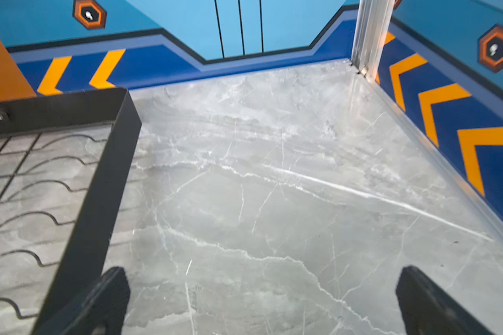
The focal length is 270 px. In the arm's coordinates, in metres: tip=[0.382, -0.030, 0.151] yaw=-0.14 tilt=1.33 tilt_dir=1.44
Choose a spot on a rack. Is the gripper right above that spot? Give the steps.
Rack: pixel (100, 194)
Spot straight below the gripper: below the picture
Error right in the picture ≈ -0.151 m
Error up in the picture ≈ 0.104 m
Picture right, in the arm's axes = (cos(yaw), sin(yaw)) = (cos(-0.14), sin(-0.14)) = (0.990, -0.140)
Picture up, in the arm's axes = (-sin(yaw), cos(yaw)) = (0.140, 0.990)
Move = error right × picture right + error up × picture up = -0.151 × (0.990, -0.140) + 0.104 × (0.140, 0.990) = (-0.135, 0.124) m
Target = tip + move = (0.382, -0.030) + (-0.135, 0.124) = (0.247, 0.094) m
Length of the move = √((-0.135)² + 0.124²) = 0.183 m
Lined up (within 0.02 m)? 0.183 ≥ 0.02, so no
